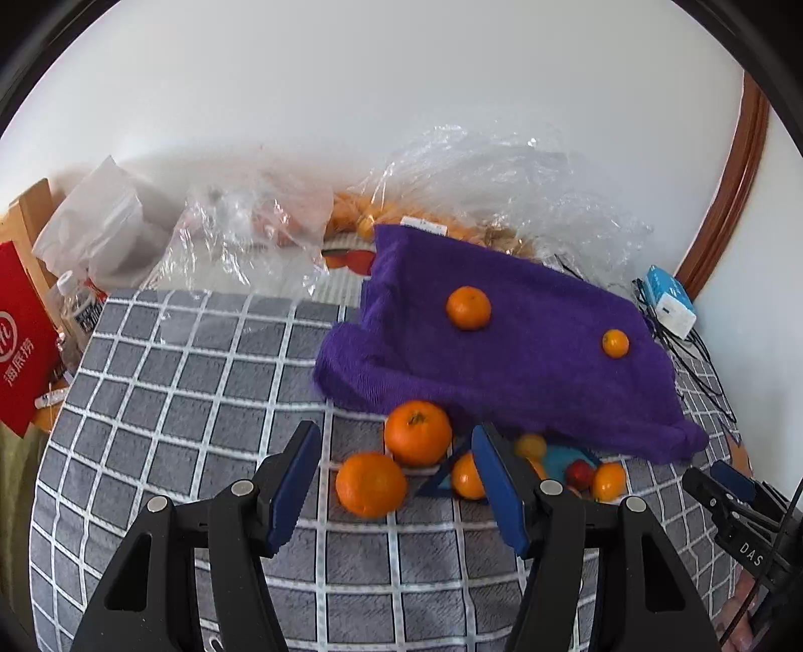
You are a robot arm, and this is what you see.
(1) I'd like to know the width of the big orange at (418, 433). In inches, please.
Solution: Roughly 1.6 in.
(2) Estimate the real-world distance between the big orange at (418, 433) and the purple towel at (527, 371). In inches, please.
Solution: Roughly 5.3 in.
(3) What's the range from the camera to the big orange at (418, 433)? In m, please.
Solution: Roughly 0.173 m.
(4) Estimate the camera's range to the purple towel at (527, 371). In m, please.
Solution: Roughly 0.256 m.
